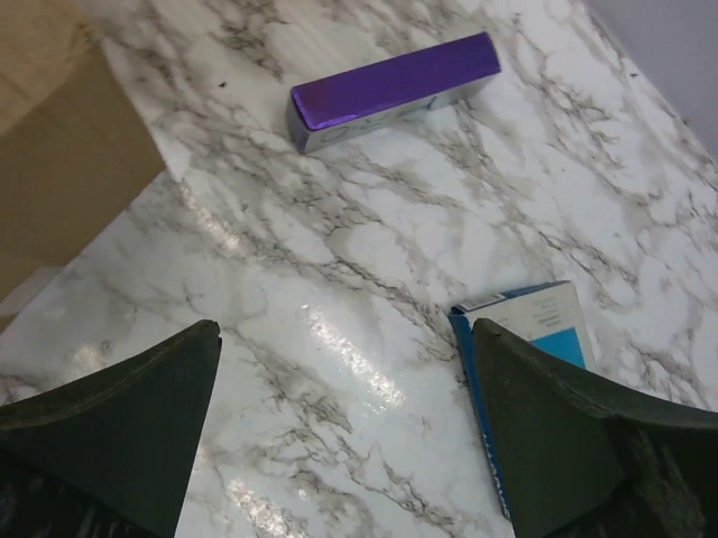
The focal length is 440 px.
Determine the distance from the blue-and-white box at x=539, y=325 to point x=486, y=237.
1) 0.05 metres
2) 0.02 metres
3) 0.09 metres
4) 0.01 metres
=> 3) 0.09 metres
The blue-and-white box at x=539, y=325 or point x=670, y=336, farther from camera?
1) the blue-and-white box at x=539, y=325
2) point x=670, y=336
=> 2) point x=670, y=336
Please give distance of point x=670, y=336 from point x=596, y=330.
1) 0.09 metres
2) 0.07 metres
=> 1) 0.09 metres
